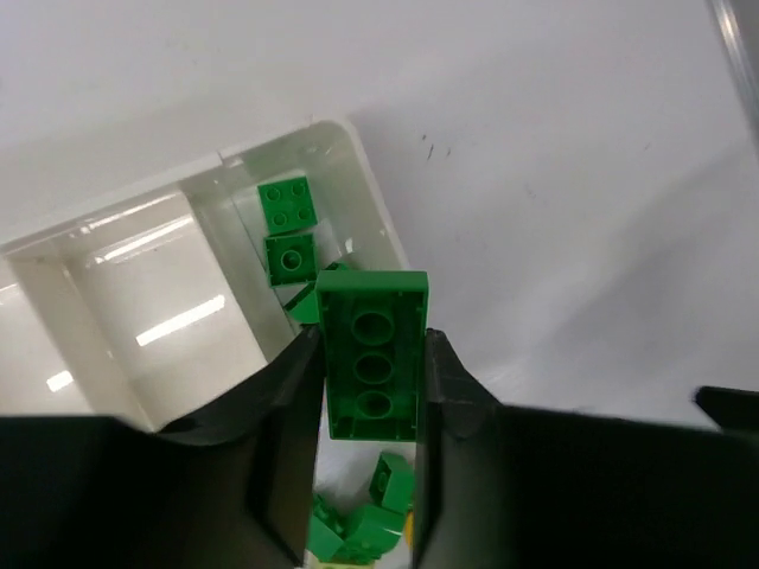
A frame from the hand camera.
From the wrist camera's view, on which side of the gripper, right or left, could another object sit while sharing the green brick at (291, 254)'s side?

Left.

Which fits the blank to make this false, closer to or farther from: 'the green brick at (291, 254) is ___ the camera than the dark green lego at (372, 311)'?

Closer to.

